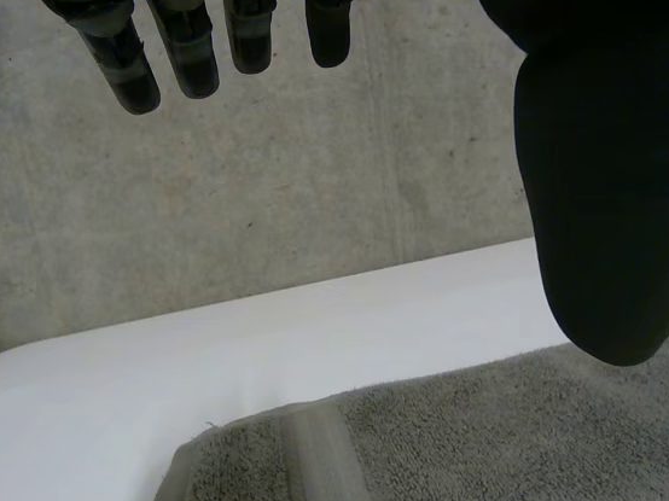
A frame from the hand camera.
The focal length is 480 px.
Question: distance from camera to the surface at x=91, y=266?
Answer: 62.5 centimetres

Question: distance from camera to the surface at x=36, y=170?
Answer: 59.2 centimetres

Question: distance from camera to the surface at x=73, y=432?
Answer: 38.9 centimetres

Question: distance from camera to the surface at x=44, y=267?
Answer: 61.3 centimetres

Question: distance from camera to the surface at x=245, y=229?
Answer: 65.7 centimetres

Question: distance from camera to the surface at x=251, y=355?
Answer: 47.8 centimetres

